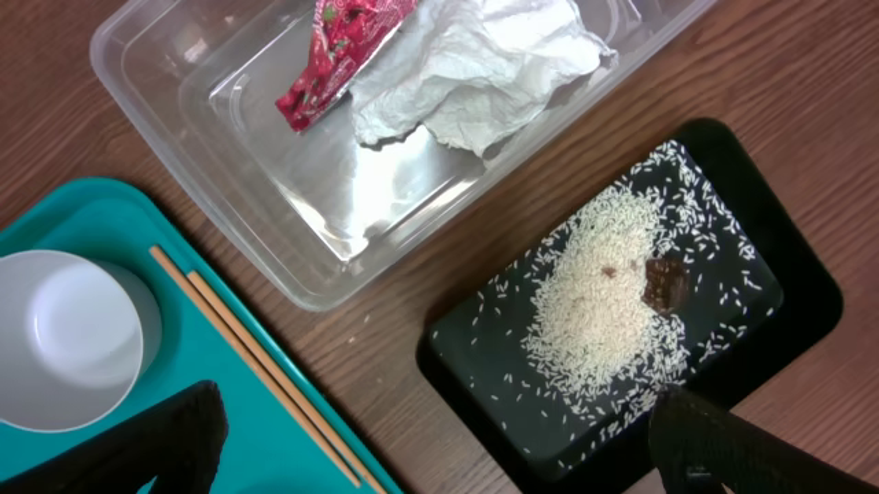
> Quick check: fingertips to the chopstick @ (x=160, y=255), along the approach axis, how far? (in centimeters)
~21.9 centimeters
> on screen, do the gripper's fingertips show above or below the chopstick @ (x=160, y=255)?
Below
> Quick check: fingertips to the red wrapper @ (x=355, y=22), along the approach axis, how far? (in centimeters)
~24.8 centimeters
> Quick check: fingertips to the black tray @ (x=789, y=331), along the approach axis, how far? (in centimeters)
~21.7 centimeters
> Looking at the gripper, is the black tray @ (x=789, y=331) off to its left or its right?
Right
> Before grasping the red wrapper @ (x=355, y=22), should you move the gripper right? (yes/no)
No
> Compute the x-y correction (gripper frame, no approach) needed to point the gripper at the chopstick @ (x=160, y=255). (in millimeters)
Left 204 millimeters, down 71 millimeters
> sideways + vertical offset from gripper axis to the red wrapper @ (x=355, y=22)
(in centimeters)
Left 5.4 centimeters, up 8.3 centimeters
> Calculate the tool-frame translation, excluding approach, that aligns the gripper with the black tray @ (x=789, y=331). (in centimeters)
Right 27.6 centimeters, down 13.4 centimeters
